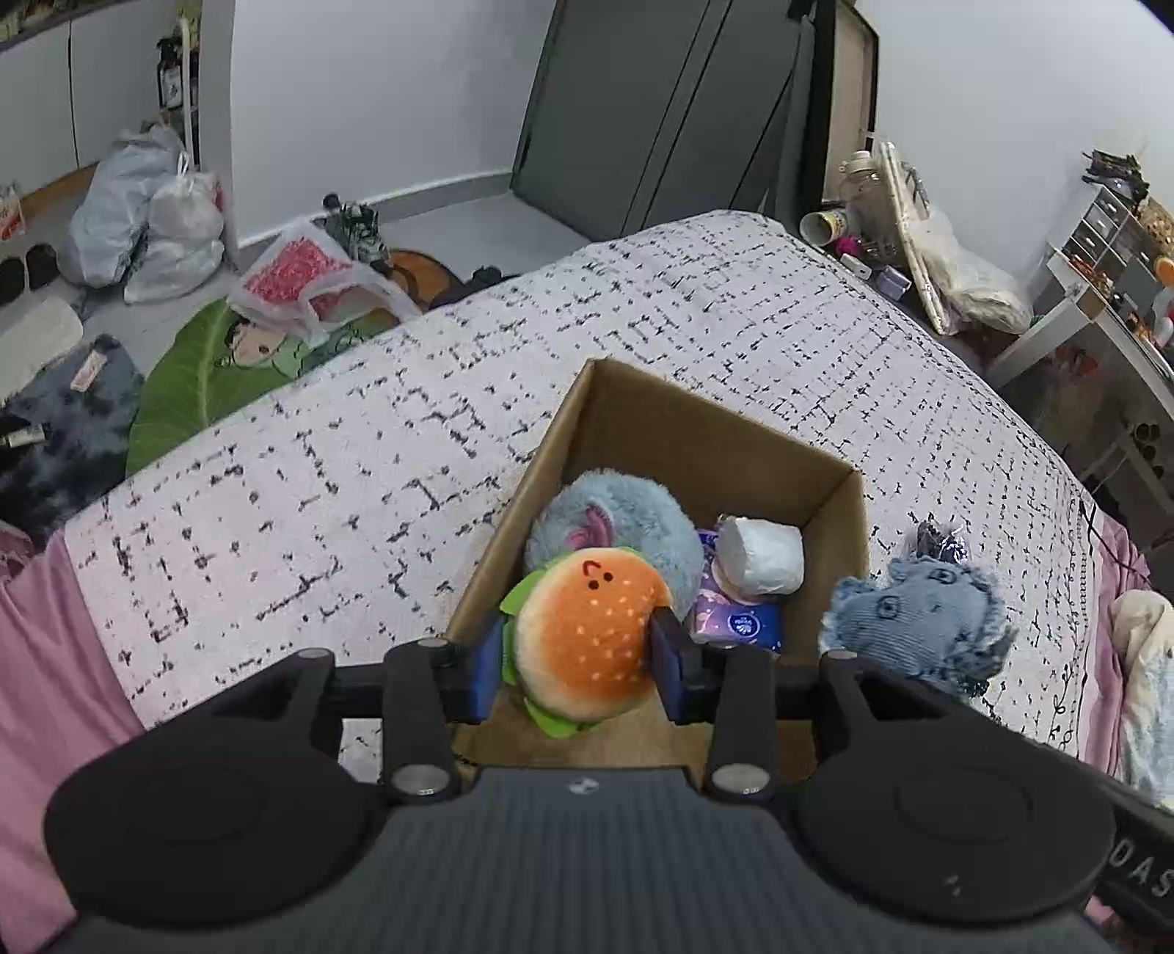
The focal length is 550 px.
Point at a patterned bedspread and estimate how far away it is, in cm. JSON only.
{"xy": [367, 478], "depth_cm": 29.1}
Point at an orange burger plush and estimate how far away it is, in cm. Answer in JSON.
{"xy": [588, 639], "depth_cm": 13.0}
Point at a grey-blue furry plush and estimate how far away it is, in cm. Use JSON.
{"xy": [624, 522], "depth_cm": 22.7}
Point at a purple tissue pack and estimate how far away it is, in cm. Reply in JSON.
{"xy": [738, 621], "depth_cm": 25.9}
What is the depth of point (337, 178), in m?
1.084
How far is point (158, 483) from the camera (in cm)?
24.1
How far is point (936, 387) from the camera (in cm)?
54.1
